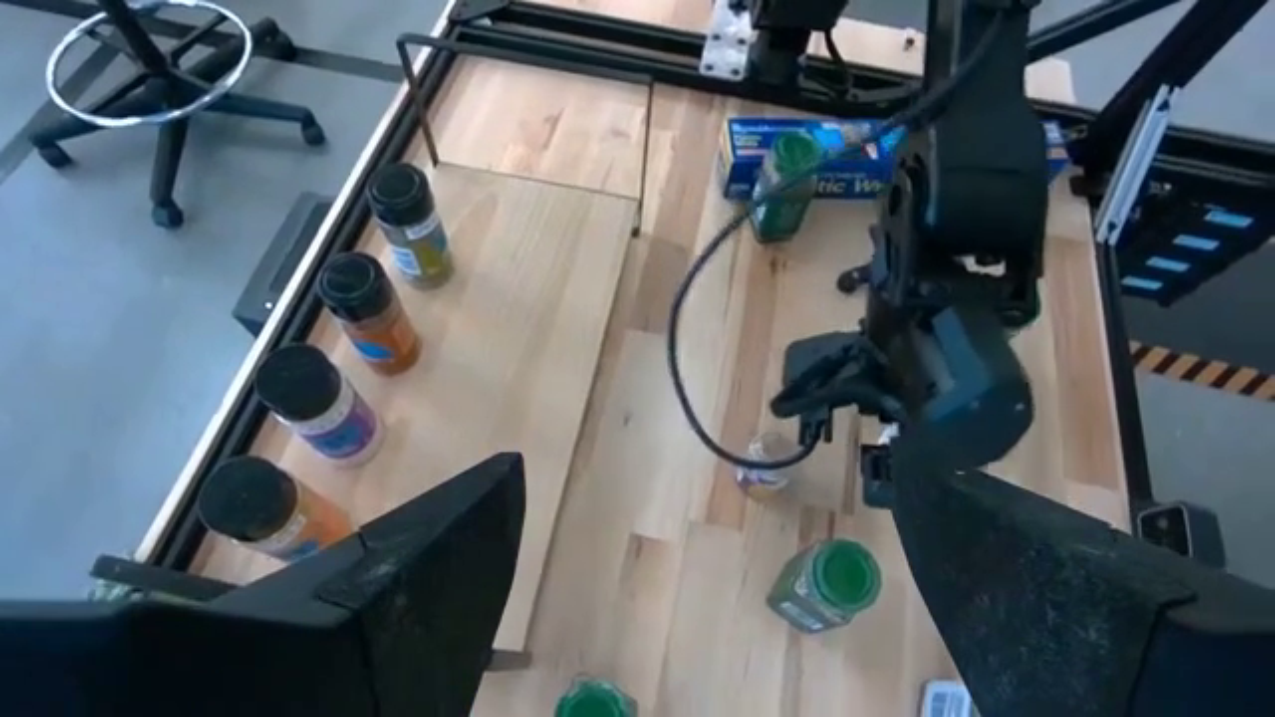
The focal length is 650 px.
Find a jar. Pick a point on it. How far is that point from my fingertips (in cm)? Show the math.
Where the fingertips would meet: pixel (701, 476), depth: about 11.0 cm
Jar: pixel (355, 289), depth: about 42.2 cm
Forward = object depth - fingertip depth = 42.2 - 11.0 = 31.2 cm
Right of the fingertips: about -19.8 cm
Down from the fingertips: about -6.8 cm
Straight-line distance = sqrt(forward^2 + right^2 + down^2) = sqrt(31.2^2 + (-19.8)^2 + (-6.8)^2) = 37.6 cm
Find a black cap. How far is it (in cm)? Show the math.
Location: (246, 506)
Edges: (207, 478), (287, 519)
Apparent size = sqrt((287 - 207)^2 + (519 - 478)^2) = 90 px
True size: about 4.7 cm
Distance = focal length * true size / apparent size = 650 * 4.7 / 90 = 33.9 cm
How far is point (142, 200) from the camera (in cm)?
157.5
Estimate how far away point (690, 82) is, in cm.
73.1
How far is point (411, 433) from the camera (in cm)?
48.9
